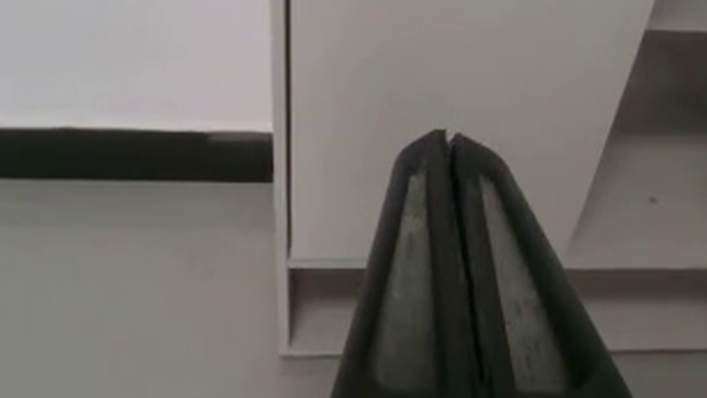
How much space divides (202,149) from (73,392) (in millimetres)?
331

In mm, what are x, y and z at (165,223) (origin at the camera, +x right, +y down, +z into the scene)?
(-233, 30, 947)

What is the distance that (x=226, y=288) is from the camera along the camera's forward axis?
89.0 centimetres

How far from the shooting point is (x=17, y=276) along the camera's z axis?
2.898 feet

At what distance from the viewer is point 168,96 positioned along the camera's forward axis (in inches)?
36.22

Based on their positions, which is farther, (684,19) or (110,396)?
(110,396)

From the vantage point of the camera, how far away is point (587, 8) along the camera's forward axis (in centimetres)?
56.1

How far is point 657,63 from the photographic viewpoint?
918 mm

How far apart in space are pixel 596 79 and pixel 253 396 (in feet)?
1.57

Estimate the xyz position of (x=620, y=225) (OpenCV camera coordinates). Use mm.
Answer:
(287, 29, 795)

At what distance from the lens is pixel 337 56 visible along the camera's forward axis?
0.57m

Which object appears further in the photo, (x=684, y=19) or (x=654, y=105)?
(x=654, y=105)

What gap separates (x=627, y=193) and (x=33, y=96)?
2.306 feet

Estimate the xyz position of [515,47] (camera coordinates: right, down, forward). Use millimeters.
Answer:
(127, -119, 580)

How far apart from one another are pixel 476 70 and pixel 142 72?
0.46 metres

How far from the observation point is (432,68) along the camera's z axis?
0.59m

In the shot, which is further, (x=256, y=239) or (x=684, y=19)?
(x=256, y=239)

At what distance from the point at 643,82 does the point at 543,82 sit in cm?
39.3

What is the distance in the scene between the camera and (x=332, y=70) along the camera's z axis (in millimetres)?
579

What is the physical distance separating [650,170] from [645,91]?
133 millimetres

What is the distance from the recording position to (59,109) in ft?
3.03
